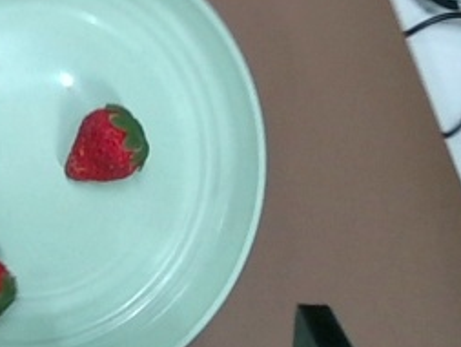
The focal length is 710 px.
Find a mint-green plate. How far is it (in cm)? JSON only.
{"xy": [10, 26], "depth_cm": 31.1}
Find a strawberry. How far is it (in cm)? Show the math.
Position in the image: (112, 148)
Edge pixels: (107, 105), (107, 179)
Span in the image = 179 − 105 = 74 px
Real span ≈ 3.1 cm
Depth = focal length × real span ÷ span in the image = 710 × 3.1 ÷ 74 = 29.7 cm
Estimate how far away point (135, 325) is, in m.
0.307
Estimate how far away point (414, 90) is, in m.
0.362
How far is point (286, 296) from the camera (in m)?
0.338
